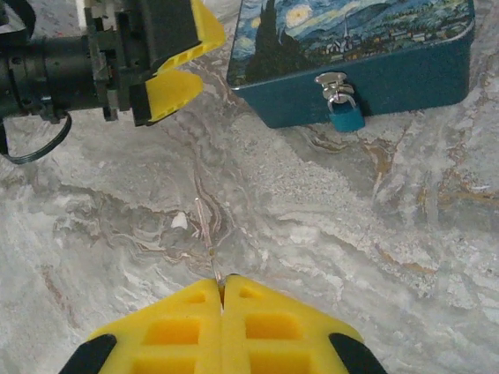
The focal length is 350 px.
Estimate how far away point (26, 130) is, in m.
0.654
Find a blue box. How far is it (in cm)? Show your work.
Position in the image: (382, 19)
Edges: (233, 49), (474, 19)
Apparent size = √((474 - 233)² + (49 - 19)²) = 243 px
Physical size ≈ 17.1 cm
Depth = focal length · physical size / apparent size = 350 · 17.1 / 243 = 24.6 cm
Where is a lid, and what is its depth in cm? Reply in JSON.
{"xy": [329, 9], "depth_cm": 25.9}
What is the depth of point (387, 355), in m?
0.215
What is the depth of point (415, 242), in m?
0.232
